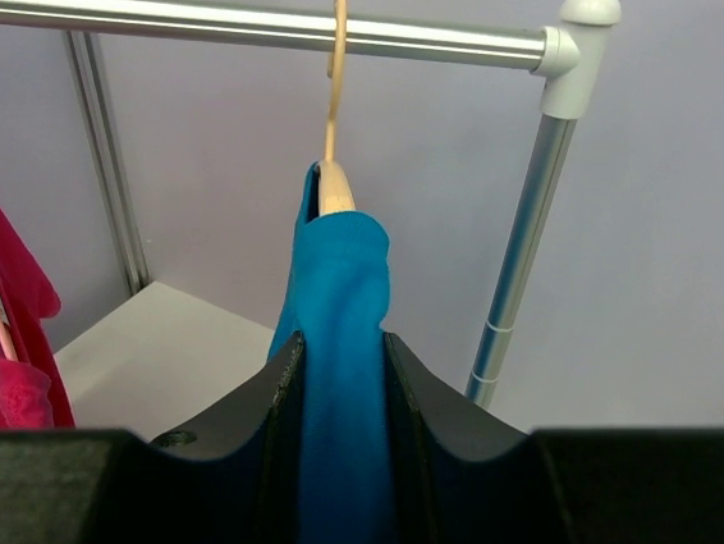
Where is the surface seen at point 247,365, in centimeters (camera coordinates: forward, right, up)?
(73.7, -17.0, -13.9)

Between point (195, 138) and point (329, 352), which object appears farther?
point (195, 138)

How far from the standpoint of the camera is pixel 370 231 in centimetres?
15.1

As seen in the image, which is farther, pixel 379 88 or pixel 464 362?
pixel 464 362

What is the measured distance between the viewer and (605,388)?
1.943ft

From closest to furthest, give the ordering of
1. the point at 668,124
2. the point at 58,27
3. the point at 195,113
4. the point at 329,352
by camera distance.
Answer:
the point at 329,352 < the point at 58,27 < the point at 668,124 < the point at 195,113

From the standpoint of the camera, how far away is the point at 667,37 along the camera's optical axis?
39.5 centimetres

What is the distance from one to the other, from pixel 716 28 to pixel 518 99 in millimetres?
149

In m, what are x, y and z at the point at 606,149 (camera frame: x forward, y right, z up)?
(0.458, 0.221, 0.111)

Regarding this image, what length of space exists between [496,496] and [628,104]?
47.1cm

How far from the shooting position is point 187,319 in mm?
803

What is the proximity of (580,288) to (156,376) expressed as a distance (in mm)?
567

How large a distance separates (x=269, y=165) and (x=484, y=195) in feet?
0.887

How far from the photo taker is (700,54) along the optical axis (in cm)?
39.2

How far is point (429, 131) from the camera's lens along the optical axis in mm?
515

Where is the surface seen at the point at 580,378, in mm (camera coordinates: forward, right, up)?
(599, 260, -127)

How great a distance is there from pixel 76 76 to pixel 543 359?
70.0cm

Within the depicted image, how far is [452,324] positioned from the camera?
63.9 cm

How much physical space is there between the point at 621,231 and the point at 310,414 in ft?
1.516

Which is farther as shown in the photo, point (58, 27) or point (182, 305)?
point (182, 305)

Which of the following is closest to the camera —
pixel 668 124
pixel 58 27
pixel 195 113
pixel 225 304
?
pixel 58 27

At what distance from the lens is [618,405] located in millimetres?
596

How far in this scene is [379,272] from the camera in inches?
5.69
